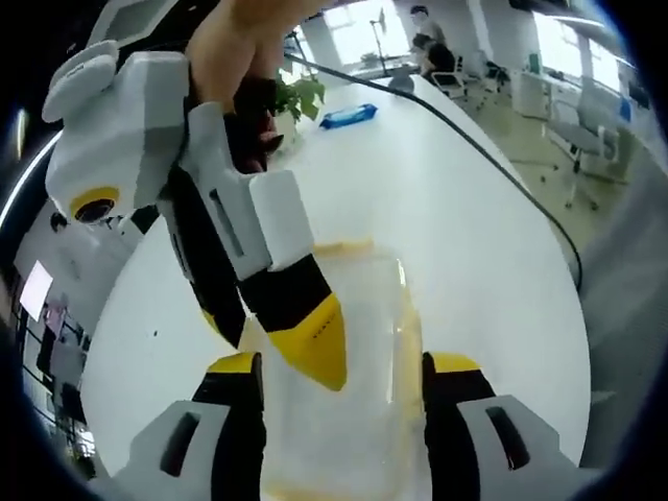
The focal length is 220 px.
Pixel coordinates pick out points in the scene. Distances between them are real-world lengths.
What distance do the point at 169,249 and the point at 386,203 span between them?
0.532 m

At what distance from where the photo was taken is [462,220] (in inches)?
9.36

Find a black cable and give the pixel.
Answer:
(473, 142)

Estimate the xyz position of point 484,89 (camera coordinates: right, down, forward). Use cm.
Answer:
(277.9, -310.1, 270.7)

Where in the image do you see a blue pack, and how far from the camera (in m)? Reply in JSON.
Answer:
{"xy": [343, 116], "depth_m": 0.595}

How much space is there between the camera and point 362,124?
1.826 feet

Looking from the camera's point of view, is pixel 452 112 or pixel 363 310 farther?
pixel 452 112

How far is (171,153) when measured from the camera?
0.063 metres

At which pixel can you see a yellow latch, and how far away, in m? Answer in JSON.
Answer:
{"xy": [343, 249], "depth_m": 0.264}

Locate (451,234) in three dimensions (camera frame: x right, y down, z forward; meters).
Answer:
(0.127, -0.018, 0.231)

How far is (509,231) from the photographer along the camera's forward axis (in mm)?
205

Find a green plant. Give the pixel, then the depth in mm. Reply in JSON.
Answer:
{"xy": [304, 96], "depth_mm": 541}

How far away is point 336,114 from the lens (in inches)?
24.81

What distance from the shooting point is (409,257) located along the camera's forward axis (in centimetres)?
23.0

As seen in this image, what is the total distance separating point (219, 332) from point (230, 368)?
6.3cm

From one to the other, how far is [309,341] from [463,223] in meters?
0.232

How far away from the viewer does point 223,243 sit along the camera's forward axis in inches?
2.90

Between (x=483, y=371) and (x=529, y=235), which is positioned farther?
(x=529, y=235)

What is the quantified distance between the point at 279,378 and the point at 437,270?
18.9 centimetres

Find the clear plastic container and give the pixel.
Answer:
[365,314]

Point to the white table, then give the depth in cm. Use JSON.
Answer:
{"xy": [459, 231], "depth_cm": 22.9}

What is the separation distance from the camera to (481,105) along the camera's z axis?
2343mm

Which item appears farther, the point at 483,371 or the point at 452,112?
the point at 452,112
